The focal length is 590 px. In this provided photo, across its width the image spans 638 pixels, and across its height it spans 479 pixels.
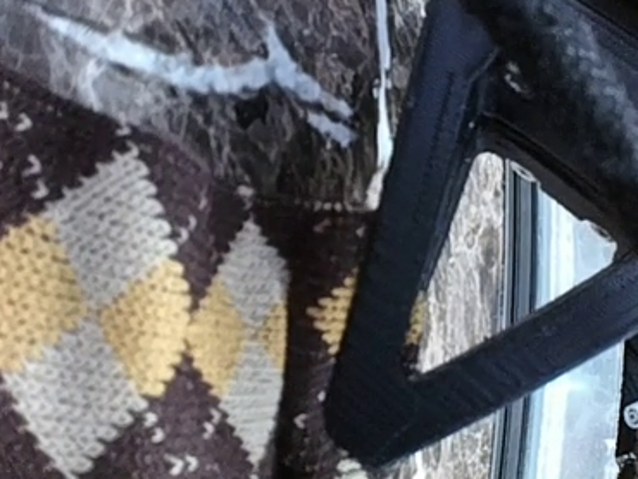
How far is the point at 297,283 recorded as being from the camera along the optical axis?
91 mm

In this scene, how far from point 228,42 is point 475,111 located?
41mm

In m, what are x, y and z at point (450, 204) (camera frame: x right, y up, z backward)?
(0.021, 0.006, -0.092)

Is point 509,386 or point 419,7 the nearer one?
point 509,386

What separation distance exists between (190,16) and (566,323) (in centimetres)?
7.0

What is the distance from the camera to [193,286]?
7.2 centimetres

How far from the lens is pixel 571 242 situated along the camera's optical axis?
30.4 centimetres

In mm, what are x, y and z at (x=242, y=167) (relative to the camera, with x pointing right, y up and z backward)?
(-12, 11, -91)

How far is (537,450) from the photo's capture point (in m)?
0.249

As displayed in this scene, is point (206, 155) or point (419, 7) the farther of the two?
point (419, 7)

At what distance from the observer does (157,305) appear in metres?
0.066

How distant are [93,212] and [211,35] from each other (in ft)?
0.126

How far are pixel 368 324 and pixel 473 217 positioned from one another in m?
0.103

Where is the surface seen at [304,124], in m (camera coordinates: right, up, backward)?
(-0.003, 0.021, -0.105)

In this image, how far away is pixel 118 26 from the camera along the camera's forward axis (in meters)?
0.070

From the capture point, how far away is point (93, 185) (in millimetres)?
60

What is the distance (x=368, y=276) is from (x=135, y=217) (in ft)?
0.123

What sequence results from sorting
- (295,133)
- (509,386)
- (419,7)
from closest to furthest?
1. (509,386)
2. (295,133)
3. (419,7)

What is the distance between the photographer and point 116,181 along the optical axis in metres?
0.063

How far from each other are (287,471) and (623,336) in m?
0.053

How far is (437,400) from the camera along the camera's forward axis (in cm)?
8.4

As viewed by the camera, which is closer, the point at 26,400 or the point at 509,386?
the point at 26,400

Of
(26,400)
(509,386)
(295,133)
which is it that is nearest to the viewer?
(26,400)
